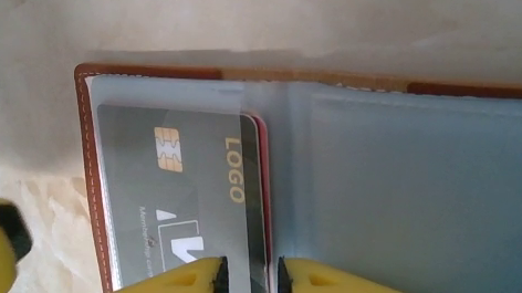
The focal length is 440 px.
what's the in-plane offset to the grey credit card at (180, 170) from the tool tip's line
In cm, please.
left: 1.8 centimeters and up: 1.2 centimeters
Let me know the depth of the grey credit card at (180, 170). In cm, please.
10.9 centimeters
